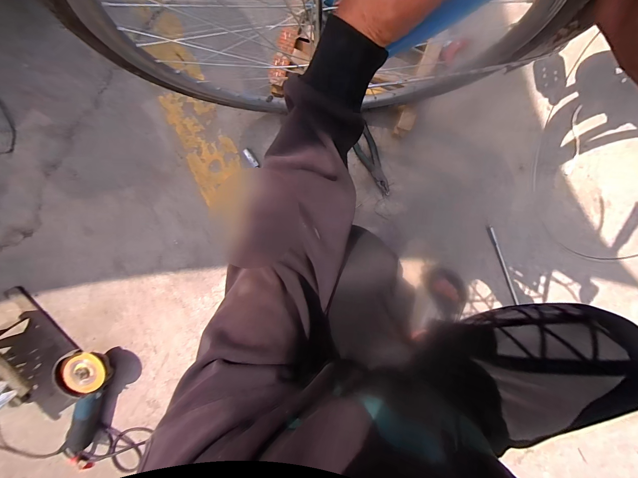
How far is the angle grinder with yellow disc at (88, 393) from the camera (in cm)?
73.9
